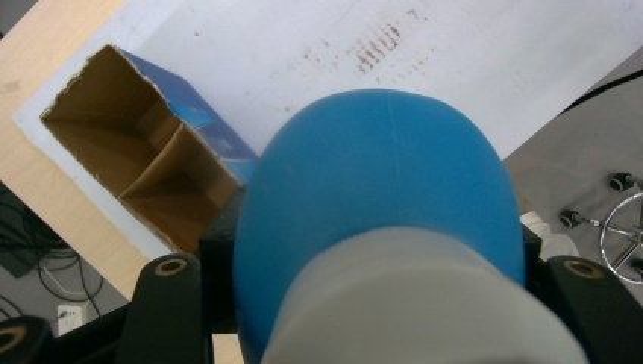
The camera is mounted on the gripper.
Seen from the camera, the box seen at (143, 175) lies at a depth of 309 millimetres.
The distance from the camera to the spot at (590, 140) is 1206 millimetres.
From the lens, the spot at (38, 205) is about 516 millimetres away.
